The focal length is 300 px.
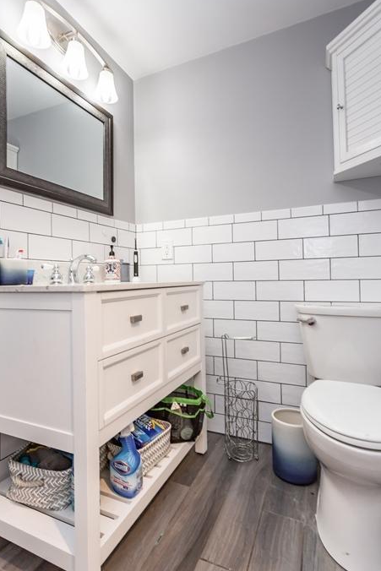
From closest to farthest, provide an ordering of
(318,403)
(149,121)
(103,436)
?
(103,436) < (318,403) < (149,121)

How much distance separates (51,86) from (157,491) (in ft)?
5.83

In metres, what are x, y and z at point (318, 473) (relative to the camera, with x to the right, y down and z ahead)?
(0.60, 0.88, 1.47)

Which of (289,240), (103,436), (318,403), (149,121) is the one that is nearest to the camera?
(103,436)

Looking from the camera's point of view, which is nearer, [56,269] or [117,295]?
[117,295]

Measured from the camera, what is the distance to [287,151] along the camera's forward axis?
5.34 feet

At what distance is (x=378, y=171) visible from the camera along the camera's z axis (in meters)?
1.39

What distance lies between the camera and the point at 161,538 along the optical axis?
1073mm

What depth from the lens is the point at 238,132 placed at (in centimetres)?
173

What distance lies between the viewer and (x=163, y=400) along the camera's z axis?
1427 millimetres

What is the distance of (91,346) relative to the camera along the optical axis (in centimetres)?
80

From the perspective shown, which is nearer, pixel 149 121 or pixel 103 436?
pixel 103 436

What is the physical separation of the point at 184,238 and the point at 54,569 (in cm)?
155

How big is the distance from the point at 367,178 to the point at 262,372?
44.7 inches

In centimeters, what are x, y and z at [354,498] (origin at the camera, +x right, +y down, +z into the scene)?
(53, 70, 103)

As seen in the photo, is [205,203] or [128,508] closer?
[128,508]

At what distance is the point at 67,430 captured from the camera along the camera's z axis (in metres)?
0.83

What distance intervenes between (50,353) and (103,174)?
119 cm

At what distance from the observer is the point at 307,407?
110cm

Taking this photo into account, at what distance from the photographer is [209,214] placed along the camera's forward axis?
1.81 metres

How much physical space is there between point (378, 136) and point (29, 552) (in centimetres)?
202

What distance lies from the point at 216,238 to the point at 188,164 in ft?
1.67

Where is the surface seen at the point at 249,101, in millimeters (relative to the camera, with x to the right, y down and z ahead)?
(340, -1061, 1698)
